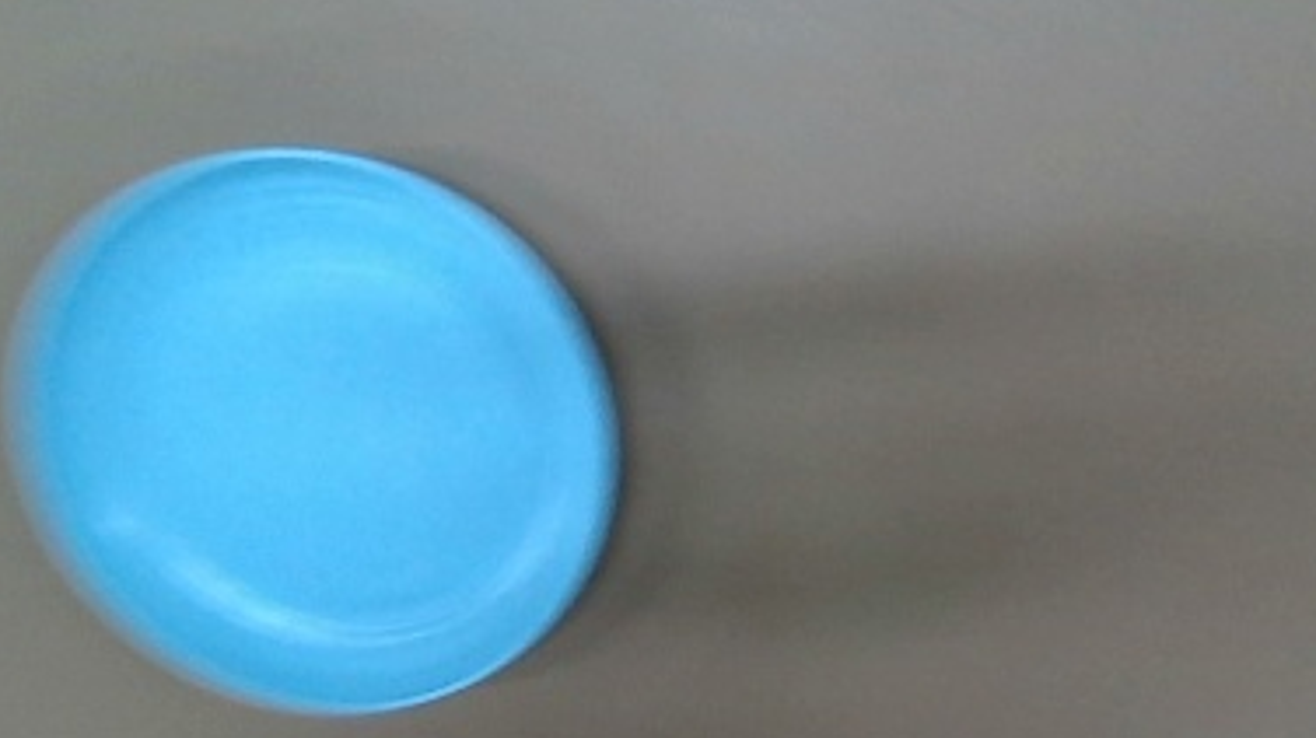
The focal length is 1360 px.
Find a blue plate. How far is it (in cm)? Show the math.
Position in the image: (320, 417)
Endpoints: (12, 431), (617, 431)
Apparent span = 617 - 12 = 605 px
Physical span ≈ 20.5 cm
Depth = focal length * physical span / apparent span = 1360 * 20.5 / 605 = 46.1 cm
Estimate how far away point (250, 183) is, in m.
0.438
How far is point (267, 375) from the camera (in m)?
0.465
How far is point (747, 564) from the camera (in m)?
0.494
